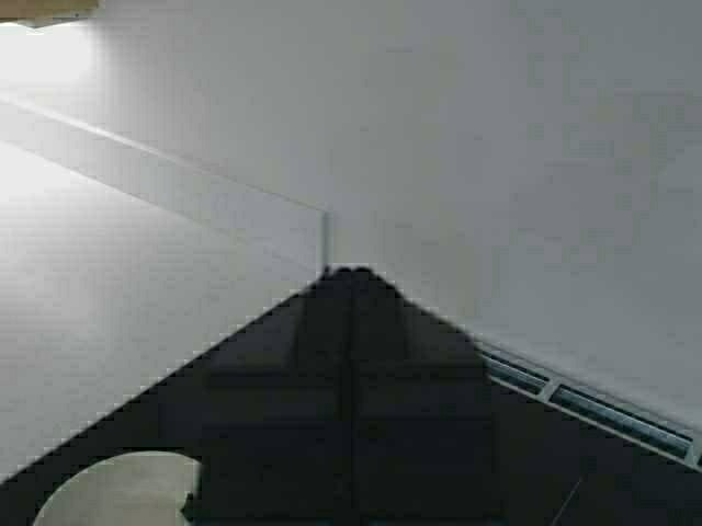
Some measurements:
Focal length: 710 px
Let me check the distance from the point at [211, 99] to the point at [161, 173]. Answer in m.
That's roughly 0.178 meters.
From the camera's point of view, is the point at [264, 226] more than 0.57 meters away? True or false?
true
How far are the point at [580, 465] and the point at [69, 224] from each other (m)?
Around 0.785 meters.
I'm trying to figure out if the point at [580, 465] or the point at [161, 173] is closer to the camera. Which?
the point at [580, 465]
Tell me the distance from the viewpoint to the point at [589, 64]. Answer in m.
That's 0.663 meters.
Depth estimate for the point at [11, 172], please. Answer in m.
That's 1.195 meters.
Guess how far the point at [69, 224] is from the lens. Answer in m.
Around 1.044 meters.
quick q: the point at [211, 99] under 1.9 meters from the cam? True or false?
true
